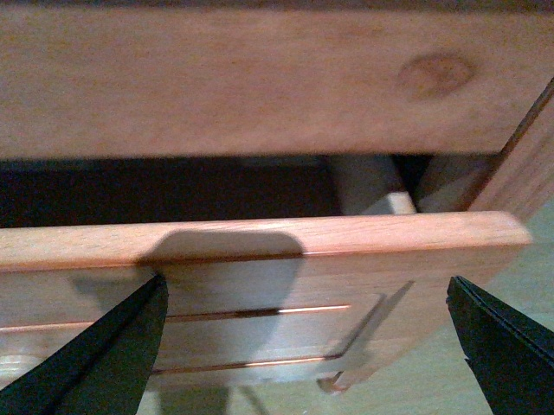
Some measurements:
distance from camera to the surface at <127, 299>?
8.6 cm.

How far into the scene is the surface at <295, 79>, counting from the camera?
9.1 cm.

How far away does the surface at <319, 124> sit from the point where this was shot?
10.4 cm.

depth from camera for the surface at <284, 18>
7.7 cm.

distance from camera to the surface at <162, 51>?
8.0 cm.

